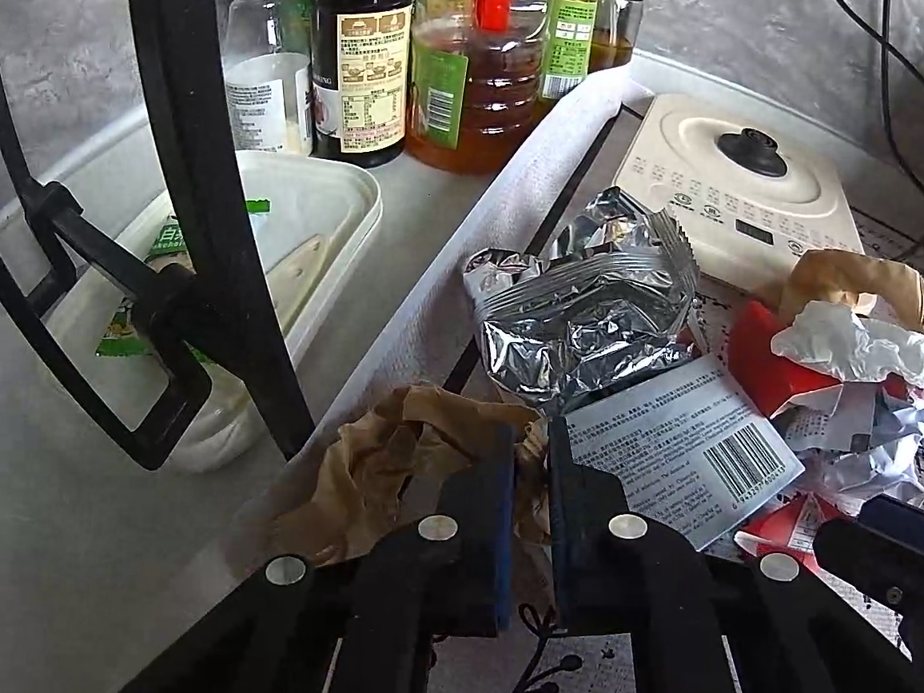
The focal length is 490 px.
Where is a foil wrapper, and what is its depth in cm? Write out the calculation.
Location: (591, 315)
Edges: (478, 347), (692, 255)
Size in the image = sqrt((692 - 478)**2 + (347 - 255)**2) = 233 px
Real size ~ 8.1 cm
Depth = focal length * real size / size in the image = 490 * 8.1 / 233 = 17.0 cm
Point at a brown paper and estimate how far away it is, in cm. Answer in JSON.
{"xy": [830, 276], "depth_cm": 19.5}
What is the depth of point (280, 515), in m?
0.12
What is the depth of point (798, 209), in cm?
28.2
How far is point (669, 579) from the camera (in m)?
0.07
